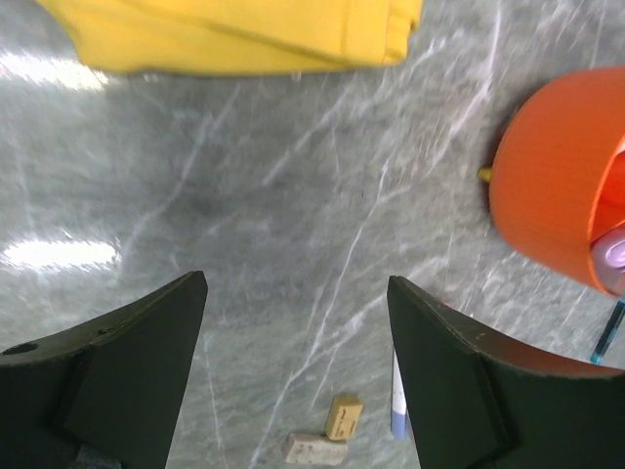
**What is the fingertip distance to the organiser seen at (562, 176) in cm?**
About 18.3 cm straight-line.

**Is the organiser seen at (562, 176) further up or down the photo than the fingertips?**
The organiser seen at (562, 176) is further up in the photo.

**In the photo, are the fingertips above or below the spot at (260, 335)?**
The fingertips appear above the spot at (260, 335) in the photo.

